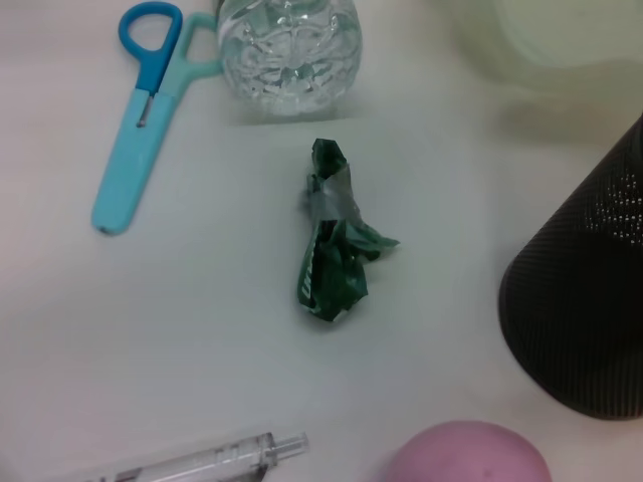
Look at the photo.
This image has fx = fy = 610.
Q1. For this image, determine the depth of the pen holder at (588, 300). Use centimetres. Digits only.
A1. 19.1

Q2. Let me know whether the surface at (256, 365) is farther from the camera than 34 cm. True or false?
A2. false

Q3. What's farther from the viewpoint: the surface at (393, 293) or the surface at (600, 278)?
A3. surface at (393, 293)

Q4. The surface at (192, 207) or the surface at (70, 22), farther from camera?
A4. surface at (70, 22)

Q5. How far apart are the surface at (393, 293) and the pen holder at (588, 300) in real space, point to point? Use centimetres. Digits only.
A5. 7.6

